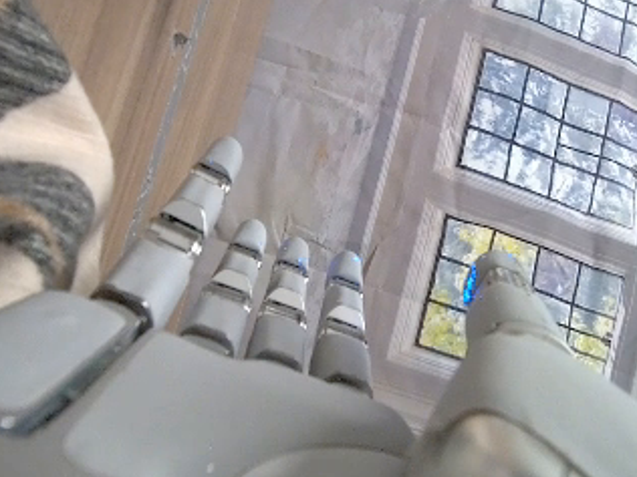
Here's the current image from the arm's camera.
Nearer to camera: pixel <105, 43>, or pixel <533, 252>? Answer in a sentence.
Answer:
Of pixel <105, 43> and pixel <533, 252>, the shallower in depth is pixel <105, 43>.
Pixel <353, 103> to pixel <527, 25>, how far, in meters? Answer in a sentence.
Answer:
The real-world distance between pixel <353, 103> and pixel <527, 25> is approximately 0.279 m.
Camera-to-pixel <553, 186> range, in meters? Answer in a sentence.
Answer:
Pixel <553, 186> sits 0.620 m from the camera.
